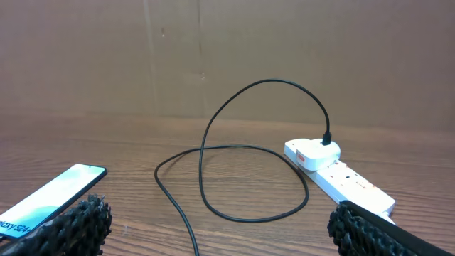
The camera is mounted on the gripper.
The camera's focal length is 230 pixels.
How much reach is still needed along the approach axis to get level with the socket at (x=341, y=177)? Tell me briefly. 22.6 cm in the pointing direction.
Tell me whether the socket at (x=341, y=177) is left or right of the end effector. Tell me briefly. Right, I think.
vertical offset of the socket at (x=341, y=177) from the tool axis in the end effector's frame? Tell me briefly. Go 15.2 cm down.
